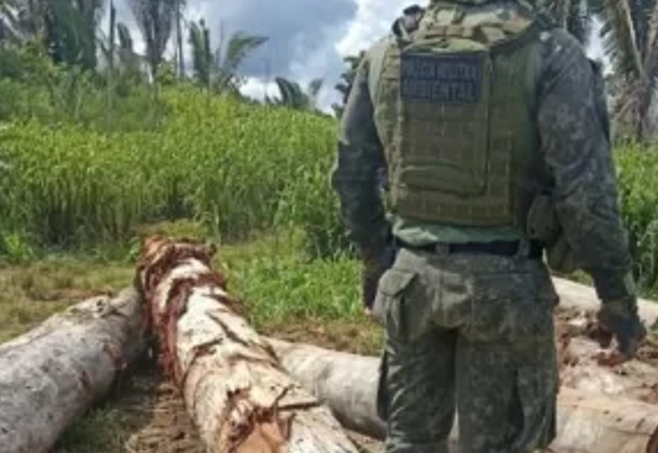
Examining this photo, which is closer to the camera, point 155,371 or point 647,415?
point 647,415

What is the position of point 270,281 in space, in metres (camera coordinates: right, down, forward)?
(-0.48, 0.45, 8.94)

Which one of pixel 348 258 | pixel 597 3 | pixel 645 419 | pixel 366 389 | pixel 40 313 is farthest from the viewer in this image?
pixel 597 3

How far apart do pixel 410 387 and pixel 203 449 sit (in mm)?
2736

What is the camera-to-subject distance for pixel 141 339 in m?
6.80

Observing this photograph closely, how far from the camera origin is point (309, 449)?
12.8 feet

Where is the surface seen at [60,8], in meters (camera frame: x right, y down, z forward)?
(-6.36, -5.17, 26.42)

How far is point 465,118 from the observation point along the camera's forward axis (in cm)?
262

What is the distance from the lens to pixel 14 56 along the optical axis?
73.3 feet

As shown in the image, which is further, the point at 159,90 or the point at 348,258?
the point at 159,90

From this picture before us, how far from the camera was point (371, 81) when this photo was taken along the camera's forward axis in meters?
2.92

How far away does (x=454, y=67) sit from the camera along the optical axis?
2.62 meters

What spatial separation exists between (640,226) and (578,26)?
40.5ft

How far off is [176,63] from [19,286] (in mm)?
25309

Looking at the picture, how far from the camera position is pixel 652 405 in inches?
137

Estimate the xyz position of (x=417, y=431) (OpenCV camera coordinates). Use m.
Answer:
(0.22, 0.51, 2.74)

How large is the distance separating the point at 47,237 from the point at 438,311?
9.51 metres

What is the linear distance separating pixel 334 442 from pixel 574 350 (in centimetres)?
115

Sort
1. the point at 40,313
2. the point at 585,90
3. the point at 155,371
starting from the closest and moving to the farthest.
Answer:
the point at 585,90, the point at 155,371, the point at 40,313

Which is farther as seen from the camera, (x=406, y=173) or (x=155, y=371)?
(x=155, y=371)

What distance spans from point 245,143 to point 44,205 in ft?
11.7

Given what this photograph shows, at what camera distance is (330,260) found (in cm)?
1020

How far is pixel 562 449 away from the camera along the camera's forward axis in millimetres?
3758
